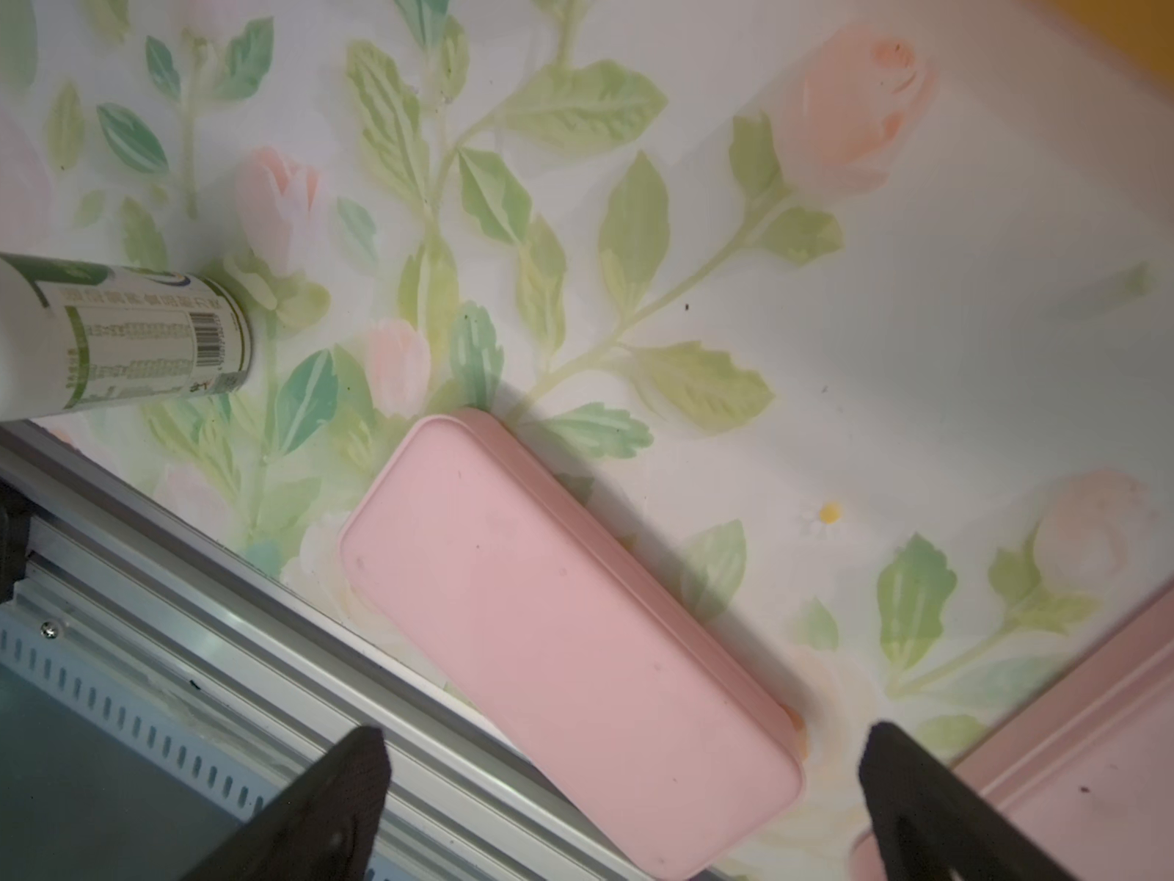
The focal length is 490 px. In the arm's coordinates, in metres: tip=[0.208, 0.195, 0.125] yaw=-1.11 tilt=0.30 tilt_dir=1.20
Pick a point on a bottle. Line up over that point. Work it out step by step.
Bottle: at (50, 335)
Where the gripper would land: (680, 520)
Error right in the image ~ -0.192 m
Error up in the image ~ 0.069 m
Image right, in the arm's axes = (cos(yaw), sin(yaw)) = (cos(-1.11), sin(-1.11)) = (0.445, -0.896)
Image up, in the arm's axes = (-sin(yaw), cos(yaw)) = (0.896, 0.445)
Move = error right * image right + error up * image up = -0.192 * (0.445, -0.896) + 0.069 * (0.896, 0.445) = (-0.024, 0.203) m
New position = tip + move = (0.208, 0.195) + (-0.024, 0.203) = (0.184, 0.398) m
Length of the move = sqrt((-0.024)**2 + 0.203**2) = 0.204 m
Already lined up (within 0.02 m)? 0.204 >= 0.02, so no
